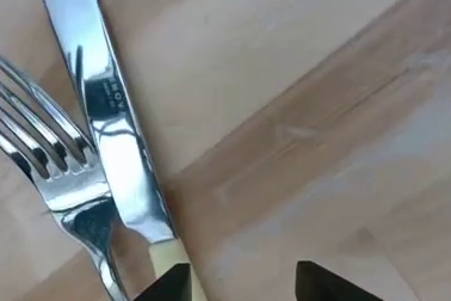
If the knife @ x=75, y=16 were pushed a little toward the left edge of the frame, would it get farther from the centre?
Yes.
Seen from the wrist camera, if a straight sideways move brings the gripper against the knife @ x=75, y=16, which side of the knife @ x=75, y=16, right or left, gets touched?
Right.
